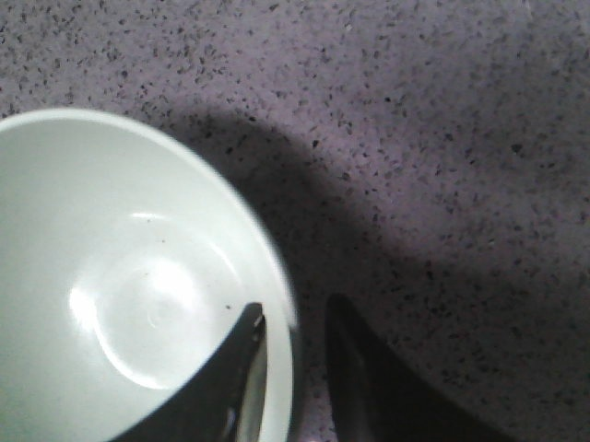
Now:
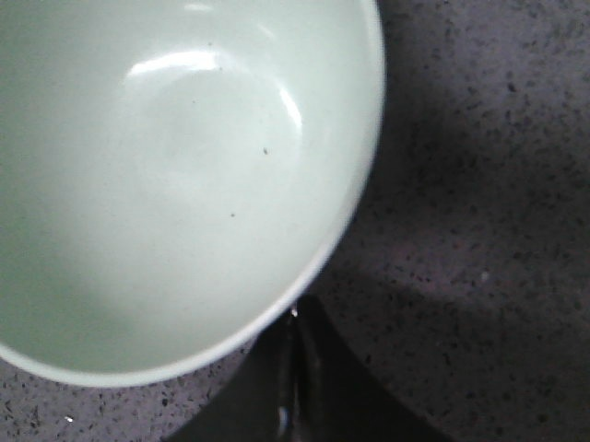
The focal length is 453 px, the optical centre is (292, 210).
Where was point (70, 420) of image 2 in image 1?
out of view
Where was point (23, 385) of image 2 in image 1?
out of view
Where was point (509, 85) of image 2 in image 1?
[426, 274]
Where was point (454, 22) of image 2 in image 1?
[379, 210]
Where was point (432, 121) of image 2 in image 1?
[360, 300]
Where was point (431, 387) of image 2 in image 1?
out of view
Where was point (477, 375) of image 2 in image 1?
out of view
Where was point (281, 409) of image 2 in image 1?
on the gripper
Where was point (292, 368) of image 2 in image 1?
on the gripper
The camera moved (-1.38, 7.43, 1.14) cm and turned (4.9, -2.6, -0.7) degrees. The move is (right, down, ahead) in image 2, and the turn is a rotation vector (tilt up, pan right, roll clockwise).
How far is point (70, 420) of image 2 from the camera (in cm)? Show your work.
Same point in image 1: out of view, so can't triangulate
Estimated depth ≈ 16.7 cm
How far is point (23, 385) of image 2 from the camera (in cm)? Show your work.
Same point in image 1: out of view, so can't triangulate
Estimated depth ≈ 17.4 cm
